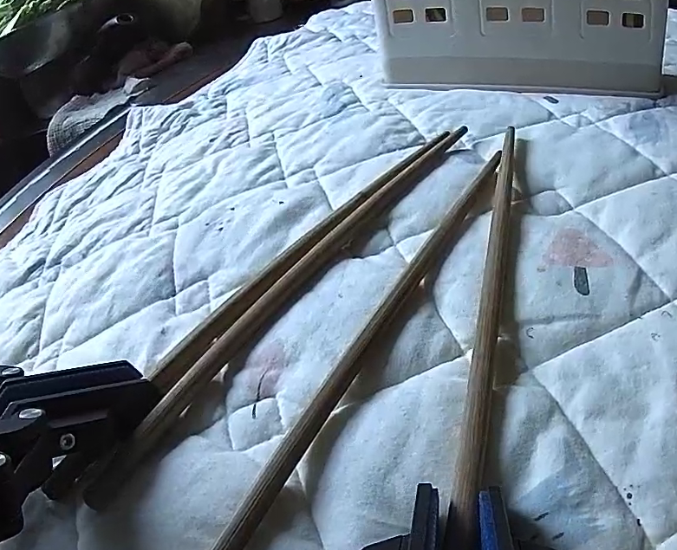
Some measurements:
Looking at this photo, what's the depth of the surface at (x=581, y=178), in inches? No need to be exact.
9in
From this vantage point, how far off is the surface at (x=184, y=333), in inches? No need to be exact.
8in
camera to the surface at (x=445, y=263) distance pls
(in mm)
191mm
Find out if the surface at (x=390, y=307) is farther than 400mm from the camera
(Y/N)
N
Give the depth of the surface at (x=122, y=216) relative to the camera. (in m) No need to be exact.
0.30m
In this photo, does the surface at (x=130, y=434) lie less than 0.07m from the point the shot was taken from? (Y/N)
N
